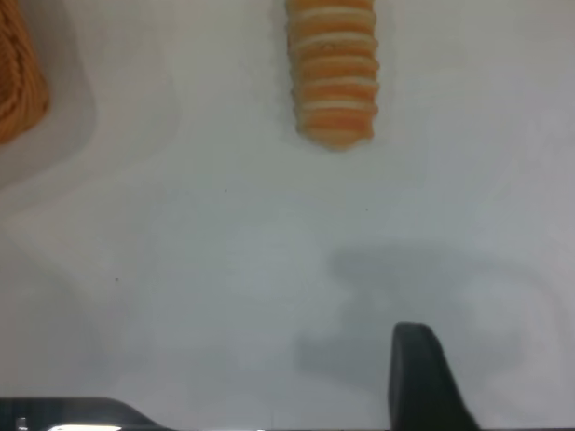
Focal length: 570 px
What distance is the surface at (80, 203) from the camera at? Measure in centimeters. 43 centimeters.
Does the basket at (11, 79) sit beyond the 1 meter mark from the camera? Nope.
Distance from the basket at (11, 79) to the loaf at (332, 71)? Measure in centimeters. 23 centimeters.
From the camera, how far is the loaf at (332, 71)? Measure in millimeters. 397 millimeters.
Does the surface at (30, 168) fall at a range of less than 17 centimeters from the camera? Nope.
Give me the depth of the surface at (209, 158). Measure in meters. 0.43 meters.
